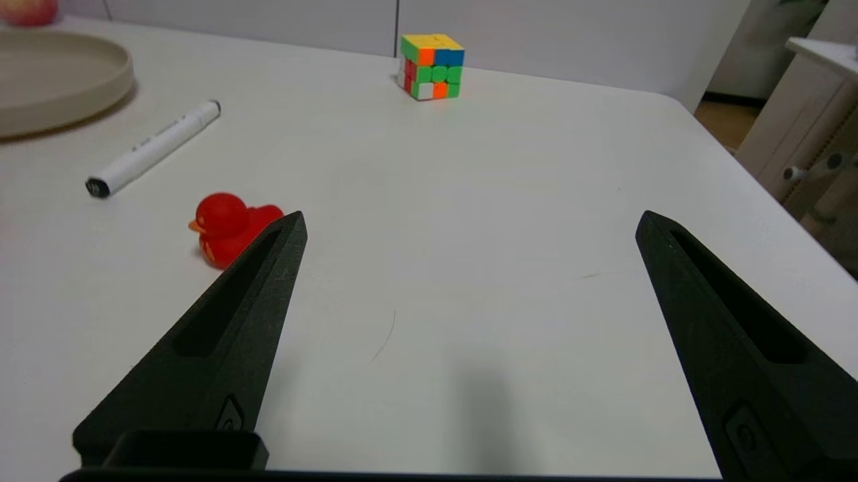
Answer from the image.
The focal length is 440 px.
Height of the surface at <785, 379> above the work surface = 131 mm
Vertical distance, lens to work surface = 188 mm
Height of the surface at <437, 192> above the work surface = 0 mm
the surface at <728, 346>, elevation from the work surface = 127 mm
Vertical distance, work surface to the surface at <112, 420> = 121 mm
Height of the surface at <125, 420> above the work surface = 122 mm
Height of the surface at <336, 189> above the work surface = 0 mm
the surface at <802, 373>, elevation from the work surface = 132 mm
